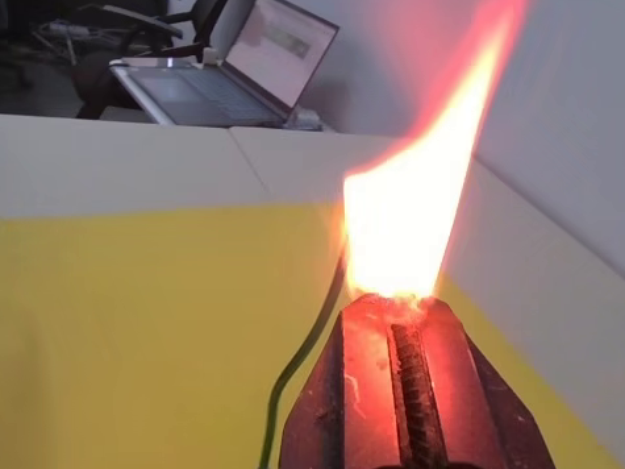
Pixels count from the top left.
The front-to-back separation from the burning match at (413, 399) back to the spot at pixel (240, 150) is 54.3cm.
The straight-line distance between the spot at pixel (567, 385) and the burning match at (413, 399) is 38.9cm.
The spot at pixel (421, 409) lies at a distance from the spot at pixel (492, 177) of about 73.0cm.
